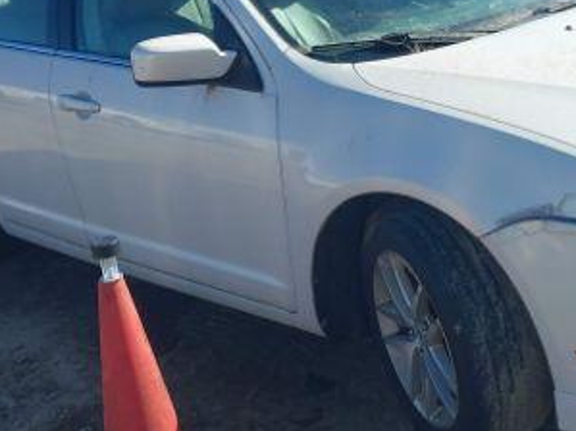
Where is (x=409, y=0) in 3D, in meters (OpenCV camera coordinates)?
(0.43, -0.77, 3.74)

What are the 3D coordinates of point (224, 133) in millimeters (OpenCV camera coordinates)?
(-207, -272, 3532)

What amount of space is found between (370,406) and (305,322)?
399 mm

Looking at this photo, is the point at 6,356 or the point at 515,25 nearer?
the point at 515,25

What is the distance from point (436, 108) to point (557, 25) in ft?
2.81

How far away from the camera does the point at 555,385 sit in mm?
2779

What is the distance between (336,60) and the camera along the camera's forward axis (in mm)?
3338

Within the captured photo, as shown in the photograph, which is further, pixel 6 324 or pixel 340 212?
pixel 6 324

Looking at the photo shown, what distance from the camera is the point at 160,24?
3.97 metres

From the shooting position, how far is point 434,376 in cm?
316

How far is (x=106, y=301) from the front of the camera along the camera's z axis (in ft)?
9.60

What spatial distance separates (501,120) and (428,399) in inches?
37.1

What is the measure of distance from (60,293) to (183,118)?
5.85ft

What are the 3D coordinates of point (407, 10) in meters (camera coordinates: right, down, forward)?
(0.42, -0.72, 3.68)

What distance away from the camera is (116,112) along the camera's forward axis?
13.0ft

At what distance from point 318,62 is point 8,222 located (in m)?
2.29

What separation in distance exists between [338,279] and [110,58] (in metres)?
1.33

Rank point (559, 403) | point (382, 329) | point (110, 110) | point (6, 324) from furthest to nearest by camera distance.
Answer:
point (6, 324) → point (110, 110) → point (382, 329) → point (559, 403)

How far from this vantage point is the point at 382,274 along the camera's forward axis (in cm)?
320

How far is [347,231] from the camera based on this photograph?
3.33m

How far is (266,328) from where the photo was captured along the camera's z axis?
442 centimetres

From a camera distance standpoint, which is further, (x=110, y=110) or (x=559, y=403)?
(x=110, y=110)

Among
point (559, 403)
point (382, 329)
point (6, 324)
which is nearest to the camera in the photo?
point (559, 403)
